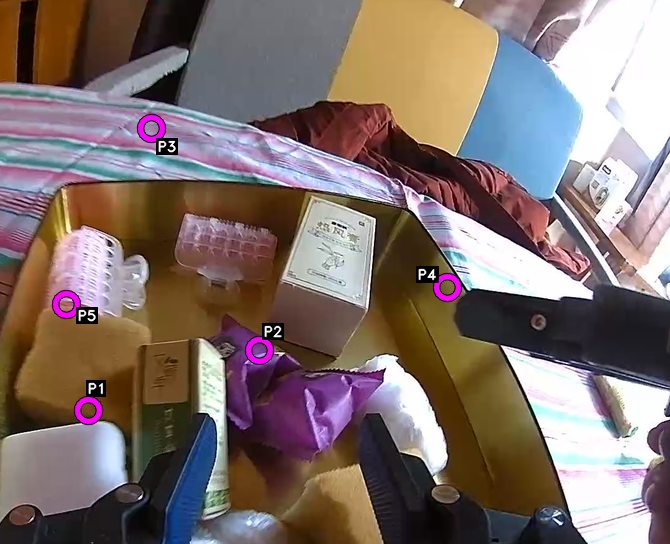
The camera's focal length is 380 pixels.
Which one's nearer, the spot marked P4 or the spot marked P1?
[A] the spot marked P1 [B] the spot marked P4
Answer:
[A]
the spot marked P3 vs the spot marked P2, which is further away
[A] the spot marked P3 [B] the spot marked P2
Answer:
[A]
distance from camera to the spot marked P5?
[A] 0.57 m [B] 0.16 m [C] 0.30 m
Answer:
[B]
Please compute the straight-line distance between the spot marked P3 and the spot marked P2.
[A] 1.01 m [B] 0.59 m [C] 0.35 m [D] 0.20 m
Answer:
[C]
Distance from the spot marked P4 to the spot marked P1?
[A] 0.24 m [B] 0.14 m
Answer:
[A]
